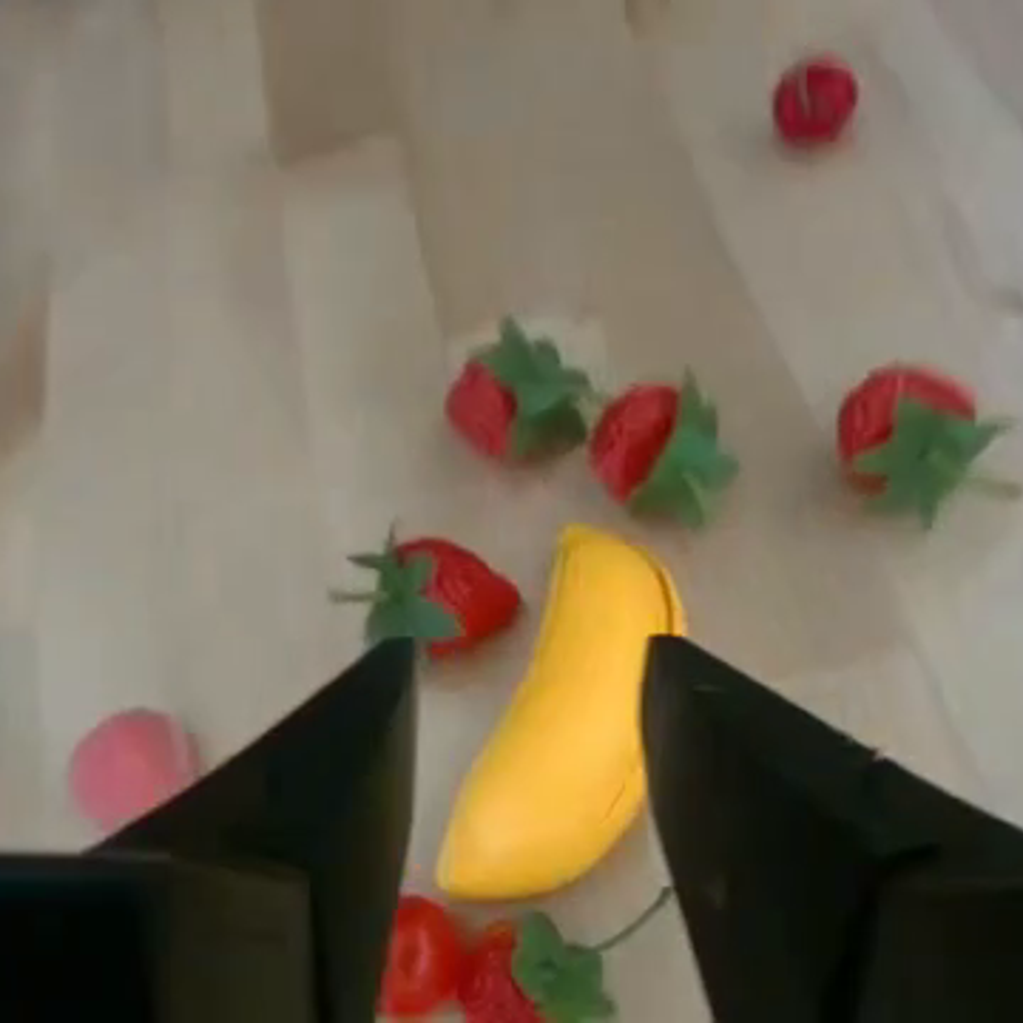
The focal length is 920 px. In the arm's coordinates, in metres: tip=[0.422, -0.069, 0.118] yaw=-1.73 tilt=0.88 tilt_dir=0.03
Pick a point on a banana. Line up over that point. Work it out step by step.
Banana: at (552, 791)
Where the gripper would land: (608, 838)
Offset right in the picture ≈ -0.010 m
Offset up in the picture ≈ 0.008 m
Picture right, in the arm's axes = (cos(yaw), sin(yaw)) = (cos(-1.73), sin(-1.73)) = (-0.159, -0.987)
Picture up, in the arm's axes = (-sin(yaw), cos(yaw)) = (0.987, -0.159)
Move = offset right × picture right + offset up × picture up = -0.010 × (-0.159, -0.987) + 0.008 × (0.987, -0.159) = (0.009, 0.009) m
New position = tip + move = (0.422, -0.069) + (0.009, 0.009) = (0.431, -0.060) m
Length of the move = √(0.009² + 0.009²) = 0.013 m
Already lined up (within 0.02 m)? 0.013 < 0.02, so yes
